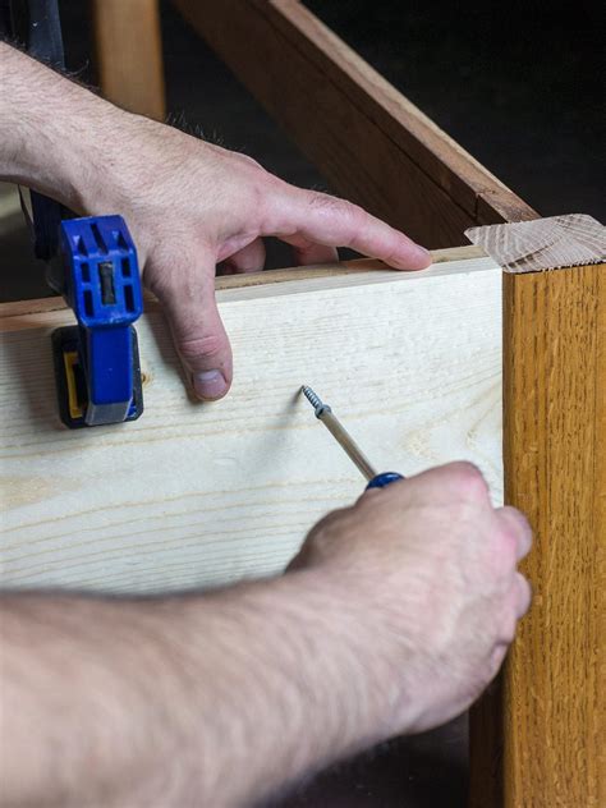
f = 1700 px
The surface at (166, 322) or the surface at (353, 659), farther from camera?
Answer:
the surface at (166, 322)
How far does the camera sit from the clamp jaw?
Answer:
approx. 76.8 cm
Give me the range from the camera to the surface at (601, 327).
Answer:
approx. 89.6 cm
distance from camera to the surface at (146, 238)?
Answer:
approx. 86.4 cm
